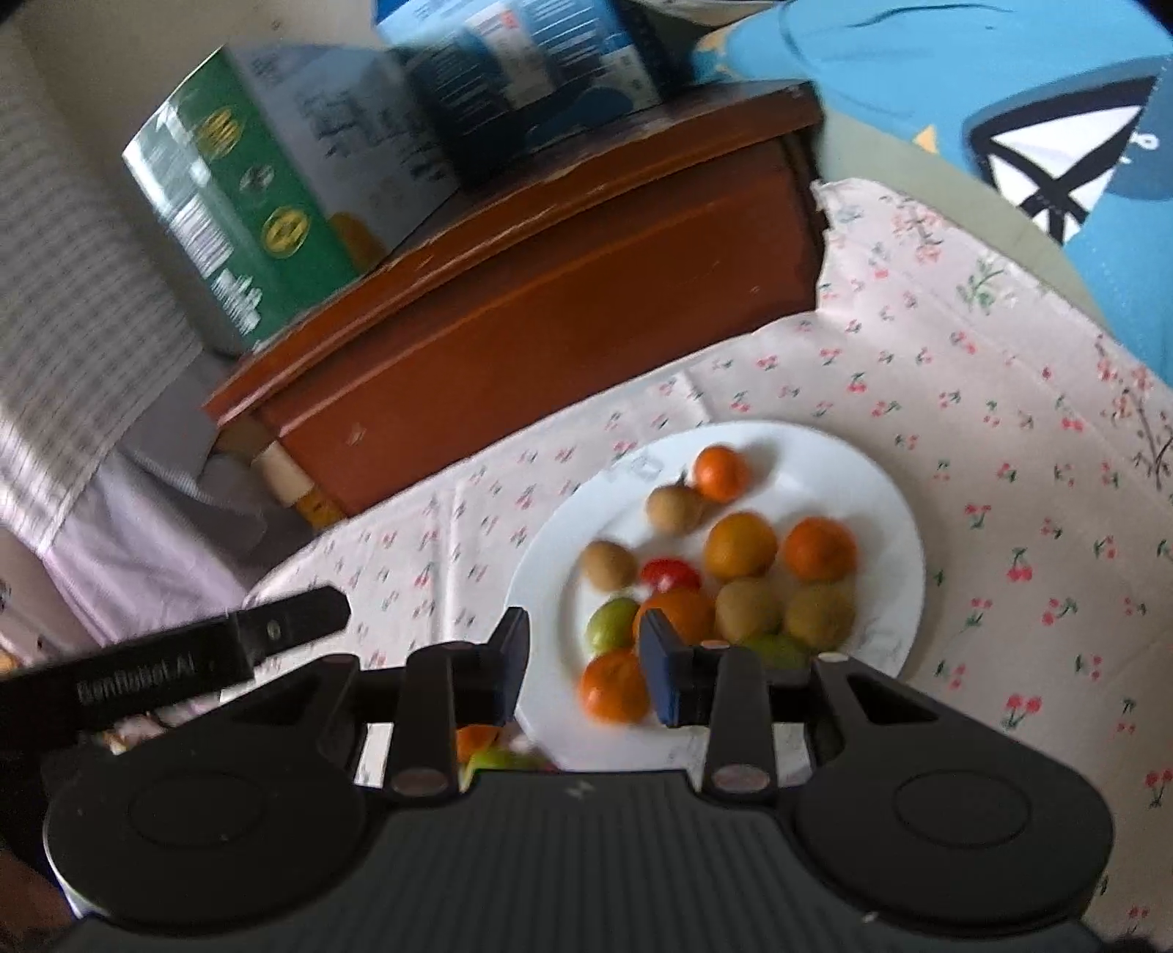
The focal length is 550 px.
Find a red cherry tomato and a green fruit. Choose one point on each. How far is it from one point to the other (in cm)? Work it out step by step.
Red cherry tomato: at (661, 574), depth ≈ 24.2 cm
Green fruit: at (608, 630), depth ≈ 23.2 cm
Difference in the image plane ≈ 3.3 cm
Depth difference = 24.2 - 23.2 = 1.0 cm
Straight-line distance = √(difference in the image plane² + depth difference²) = √(3.3² + 1.0²) = 3.4 cm
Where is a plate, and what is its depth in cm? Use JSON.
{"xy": [804, 471], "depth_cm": 26.0}
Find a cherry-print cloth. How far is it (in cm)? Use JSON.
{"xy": [1024, 435], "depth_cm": 19.9}
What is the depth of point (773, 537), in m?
0.226
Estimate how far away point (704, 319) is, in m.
0.368
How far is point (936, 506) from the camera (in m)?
0.220
